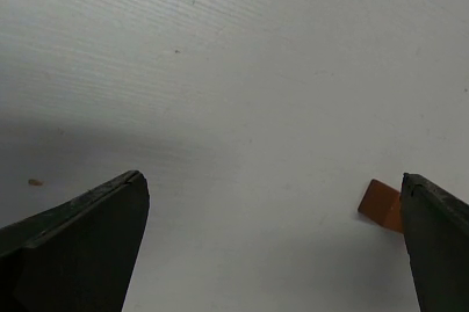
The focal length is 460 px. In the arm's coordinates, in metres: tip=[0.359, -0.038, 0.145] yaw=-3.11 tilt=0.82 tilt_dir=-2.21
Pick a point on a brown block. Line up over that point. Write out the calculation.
Brown block: at (381, 202)
Where the gripper would land: (148, 108)
Offset right in the image ≈ 0.168 m
Offset up in the image ≈ -0.093 m
Image right, in the arm's axes = (cos(yaw), sin(yaw)) = (cos(-3.11), sin(-3.11)) = (-1.000, -0.032)
Image up, in the arm's axes = (-sin(yaw), cos(yaw)) = (0.032, -1.000)
Move = offset right × image right + offset up × image up = 0.168 × (-1.000, -0.032) + (-0.093) × (0.032, -1.000) = (-0.171, 0.088) m
Goal = tip + move = (0.359, -0.038) + (-0.171, 0.088) = (0.188, 0.050) m
Length of the move = √((-0.171)² + 0.088²) = 0.192 m
Lined up before the move (within 0.02 m)? 0.192 ≥ 0.02, so no
